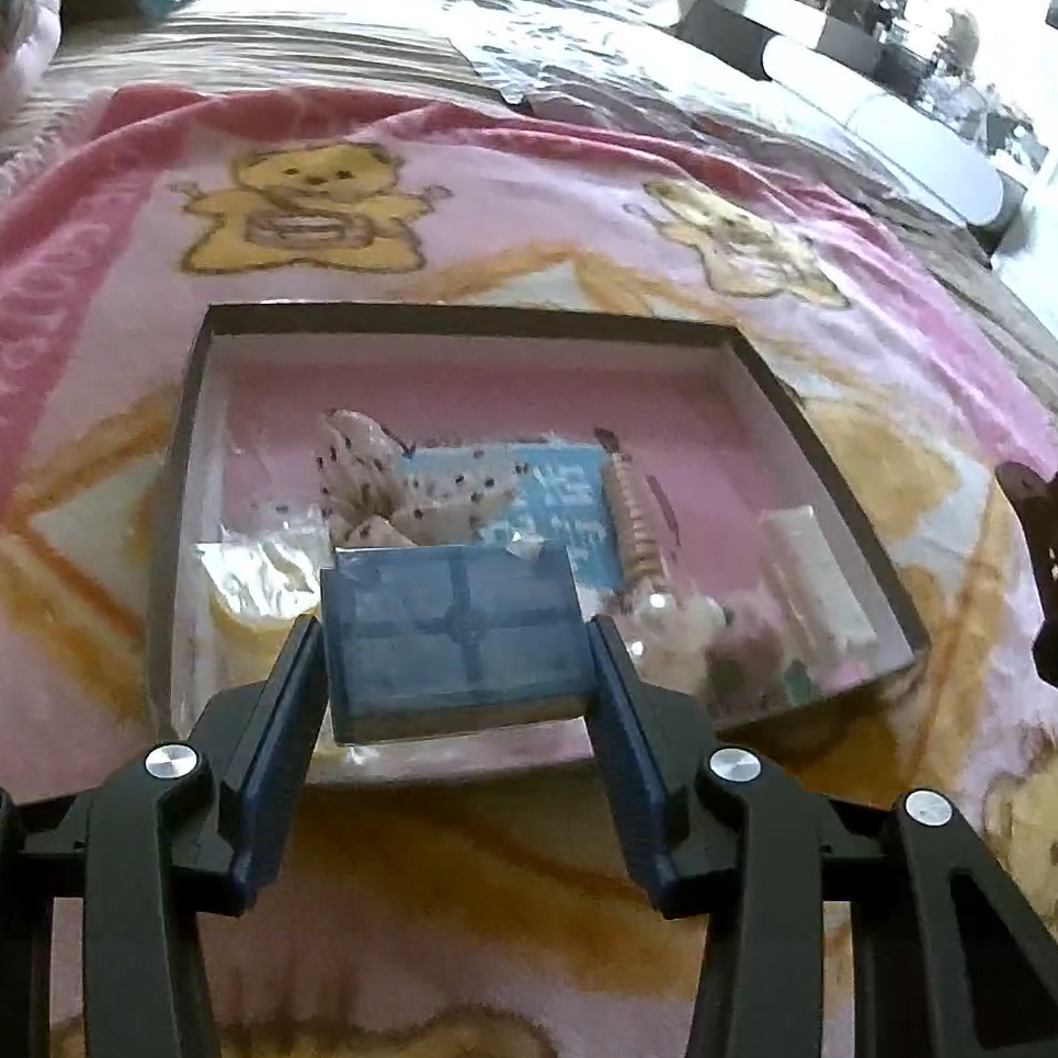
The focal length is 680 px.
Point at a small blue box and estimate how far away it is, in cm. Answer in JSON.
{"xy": [441, 637], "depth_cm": 10.4}
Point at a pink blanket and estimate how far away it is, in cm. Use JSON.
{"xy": [453, 999], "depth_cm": 15.7}
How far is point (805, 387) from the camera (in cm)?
41.5
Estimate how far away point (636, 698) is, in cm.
9.4
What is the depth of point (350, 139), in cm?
54.0
